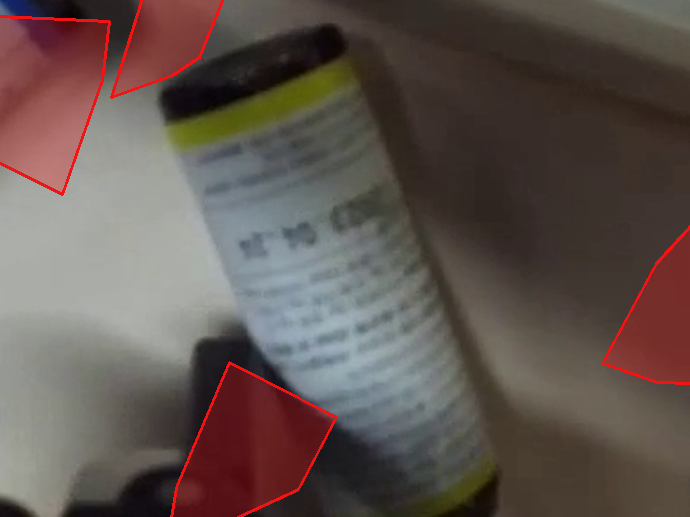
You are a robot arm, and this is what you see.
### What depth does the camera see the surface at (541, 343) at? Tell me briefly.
It's 18.0 centimeters away.

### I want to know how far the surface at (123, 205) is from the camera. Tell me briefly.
16.4 centimeters or so.

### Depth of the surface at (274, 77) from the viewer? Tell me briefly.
The depth is 14.9 centimeters.

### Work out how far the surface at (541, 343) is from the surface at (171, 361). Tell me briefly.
I'd say 5.0 centimeters.

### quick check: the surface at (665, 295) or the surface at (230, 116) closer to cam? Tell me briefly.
Going with the surface at (230, 116).

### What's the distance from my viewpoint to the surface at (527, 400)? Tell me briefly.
It's 18.1 centimeters away.

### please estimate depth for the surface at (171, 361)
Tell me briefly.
I'd say 16.8 centimeters.

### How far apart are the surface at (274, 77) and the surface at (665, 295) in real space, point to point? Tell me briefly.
Somewhere around 6.7 centimeters.

